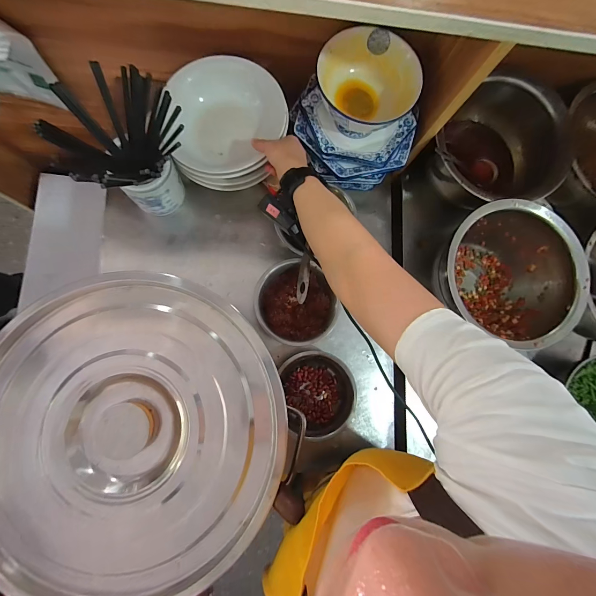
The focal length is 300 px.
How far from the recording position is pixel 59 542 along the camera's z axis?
0.33 meters

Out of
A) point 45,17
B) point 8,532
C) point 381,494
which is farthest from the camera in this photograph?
point 45,17

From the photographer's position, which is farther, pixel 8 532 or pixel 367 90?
pixel 367 90

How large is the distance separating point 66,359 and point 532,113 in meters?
0.92

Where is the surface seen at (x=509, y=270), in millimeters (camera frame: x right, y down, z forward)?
(467, -61, 667)

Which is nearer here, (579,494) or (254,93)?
(579,494)

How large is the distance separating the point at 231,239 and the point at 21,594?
56.2cm

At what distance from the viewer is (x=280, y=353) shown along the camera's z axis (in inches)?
24.41

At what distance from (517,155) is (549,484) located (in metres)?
0.74

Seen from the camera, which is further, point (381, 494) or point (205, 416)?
point (205, 416)

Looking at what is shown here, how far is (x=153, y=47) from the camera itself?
1.944ft

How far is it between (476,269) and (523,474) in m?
0.59

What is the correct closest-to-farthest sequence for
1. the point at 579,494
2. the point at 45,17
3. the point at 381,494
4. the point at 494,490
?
the point at 579,494
the point at 494,490
the point at 381,494
the point at 45,17

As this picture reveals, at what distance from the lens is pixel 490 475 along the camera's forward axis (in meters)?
0.20

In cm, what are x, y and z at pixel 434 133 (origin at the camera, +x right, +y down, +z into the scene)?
(25.3, -30.4, 55.9)

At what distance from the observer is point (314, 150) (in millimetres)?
565

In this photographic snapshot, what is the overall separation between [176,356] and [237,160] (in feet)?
1.31

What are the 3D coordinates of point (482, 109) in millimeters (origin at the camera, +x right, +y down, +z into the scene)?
(434, -444, 712)

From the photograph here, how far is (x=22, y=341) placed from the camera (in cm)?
35.5

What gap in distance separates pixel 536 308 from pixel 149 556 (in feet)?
2.52

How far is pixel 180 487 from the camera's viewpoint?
0.35 m

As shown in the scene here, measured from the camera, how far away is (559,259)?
578mm

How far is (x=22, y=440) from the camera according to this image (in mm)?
349
